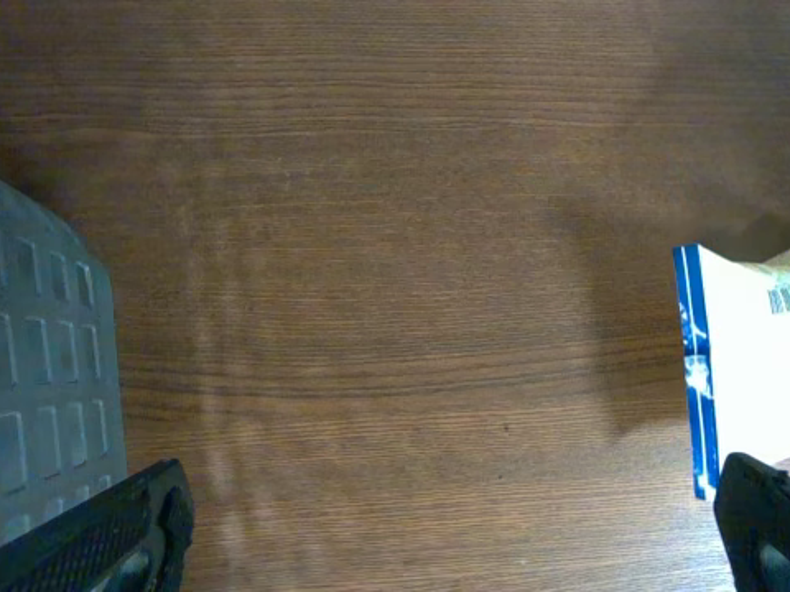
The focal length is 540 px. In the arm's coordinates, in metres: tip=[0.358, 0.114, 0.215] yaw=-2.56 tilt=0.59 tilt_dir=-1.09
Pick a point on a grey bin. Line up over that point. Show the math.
Grey bin: pixel (25, 418)
Going straight down, the gripper lands at: (430, 403)
Offset right in the image ≈ -0.165 m
Offset up in the image ≈ 0.000 m
Image right, in the arm's axes = (cos(yaw), sin(yaw)) = (cos(-2.56), sin(-2.56)) = (-0.836, -0.549)
Image up, in the arm's axes = (-sin(yaw), cos(yaw)) = (0.549, -0.836)
Move = offset right * image right + offset up * image up = -0.165 * (-0.836, -0.549) + 0.000 * (0.549, -0.836) = (0.138, 0.091) m
Goal = tip + move = (0.358, 0.114) + (0.138, 0.091) = (0.496, 0.205) m
Length of the move = sqrt(0.138^2 + 0.091^2) = 0.165 m
Lined up to begin with (within 0.02 m)? 0.165 >= 0.02, so no
